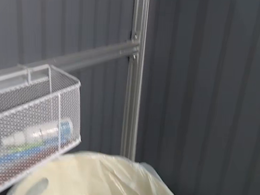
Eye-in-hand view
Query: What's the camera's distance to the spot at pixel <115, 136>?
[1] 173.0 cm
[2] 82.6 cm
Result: 2
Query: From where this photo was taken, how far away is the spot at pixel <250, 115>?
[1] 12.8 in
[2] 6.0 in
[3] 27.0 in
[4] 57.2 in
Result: 3
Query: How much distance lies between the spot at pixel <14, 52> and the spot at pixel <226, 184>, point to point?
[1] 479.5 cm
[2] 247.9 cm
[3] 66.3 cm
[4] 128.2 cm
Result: 3
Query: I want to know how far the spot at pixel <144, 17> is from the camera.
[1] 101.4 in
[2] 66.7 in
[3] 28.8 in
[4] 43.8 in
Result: 3
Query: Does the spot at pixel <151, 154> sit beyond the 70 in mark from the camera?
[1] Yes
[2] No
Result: 2
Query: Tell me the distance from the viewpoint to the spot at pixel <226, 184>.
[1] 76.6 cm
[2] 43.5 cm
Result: 1
